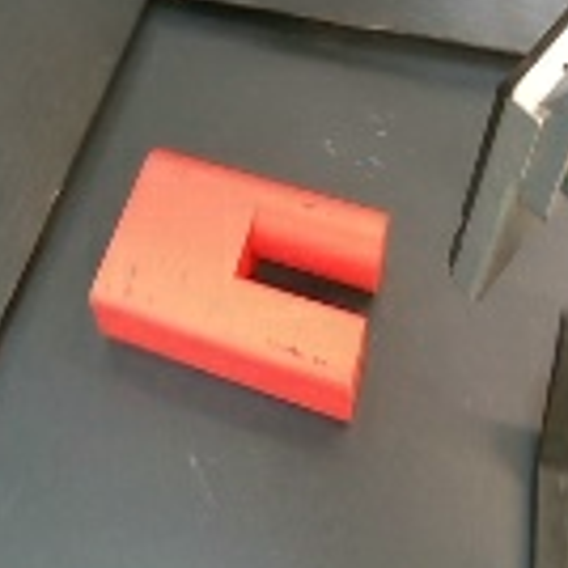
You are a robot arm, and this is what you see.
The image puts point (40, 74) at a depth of 11.4 inches.
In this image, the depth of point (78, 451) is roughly 9.7 inches.
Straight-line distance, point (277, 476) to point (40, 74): 6.6 inches.
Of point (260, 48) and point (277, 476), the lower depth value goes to point (277, 476).
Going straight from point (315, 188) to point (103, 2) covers 5.0 inches.
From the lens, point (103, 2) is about 12.5 inches away.
